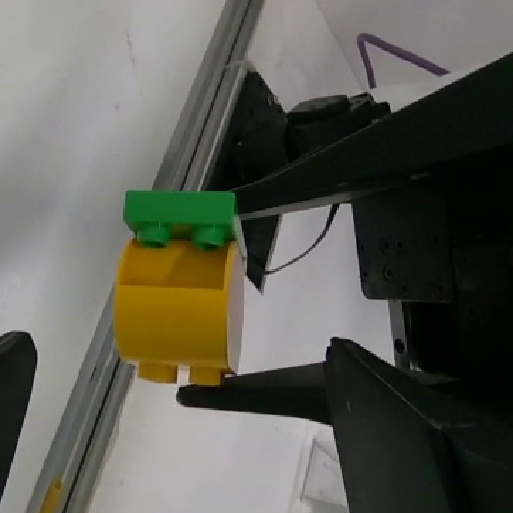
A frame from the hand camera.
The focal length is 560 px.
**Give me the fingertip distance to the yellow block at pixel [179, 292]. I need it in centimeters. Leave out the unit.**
1.6

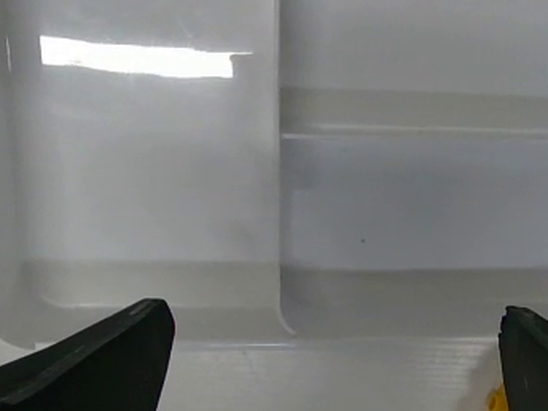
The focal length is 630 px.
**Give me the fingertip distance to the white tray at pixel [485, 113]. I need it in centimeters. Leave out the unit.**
15.6

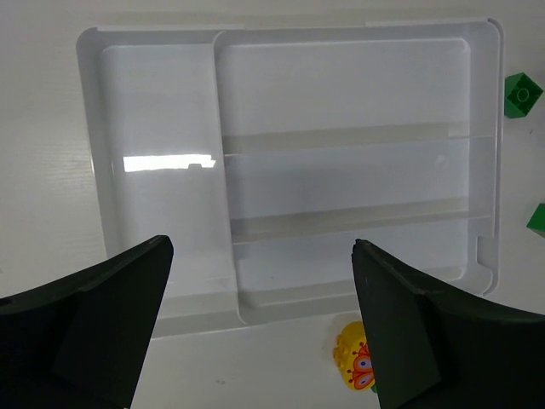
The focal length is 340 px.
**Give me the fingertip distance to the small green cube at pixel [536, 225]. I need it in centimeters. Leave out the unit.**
38.1

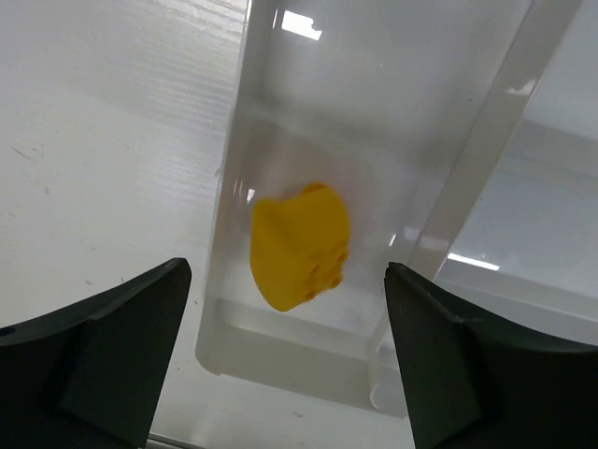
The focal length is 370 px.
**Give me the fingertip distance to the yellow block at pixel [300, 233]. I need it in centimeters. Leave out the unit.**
2.7

